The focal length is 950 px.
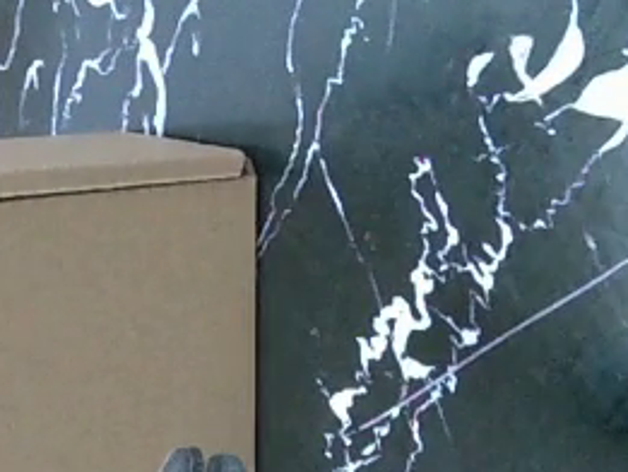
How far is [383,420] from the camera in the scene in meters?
0.179

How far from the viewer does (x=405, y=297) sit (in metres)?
0.172

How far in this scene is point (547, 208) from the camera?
0.147 m

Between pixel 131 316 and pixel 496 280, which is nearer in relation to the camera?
pixel 496 280

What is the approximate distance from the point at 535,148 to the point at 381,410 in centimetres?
6.0

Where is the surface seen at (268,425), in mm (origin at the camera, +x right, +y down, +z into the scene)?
(-10, 43, 209)

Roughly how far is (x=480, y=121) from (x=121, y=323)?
0.080 meters

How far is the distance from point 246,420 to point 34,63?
0.136 meters

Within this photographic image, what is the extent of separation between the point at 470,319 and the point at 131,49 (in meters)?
0.121

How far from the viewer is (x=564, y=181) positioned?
144mm

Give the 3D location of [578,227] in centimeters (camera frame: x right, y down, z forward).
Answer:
(3.8, -0.1, 14.3)

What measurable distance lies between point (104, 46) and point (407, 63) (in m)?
0.109

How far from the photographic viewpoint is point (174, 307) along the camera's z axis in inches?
7.65

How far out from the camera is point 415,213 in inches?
6.61

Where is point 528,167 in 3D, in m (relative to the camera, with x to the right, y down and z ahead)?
(0.032, -0.010, 0.149)

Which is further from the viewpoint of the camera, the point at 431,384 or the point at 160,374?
the point at 160,374

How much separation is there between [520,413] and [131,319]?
3.11 inches

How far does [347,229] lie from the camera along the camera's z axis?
0.597 feet

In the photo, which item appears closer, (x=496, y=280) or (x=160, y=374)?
(x=496, y=280)

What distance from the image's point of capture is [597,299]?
5.57 inches

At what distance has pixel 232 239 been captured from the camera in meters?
0.201
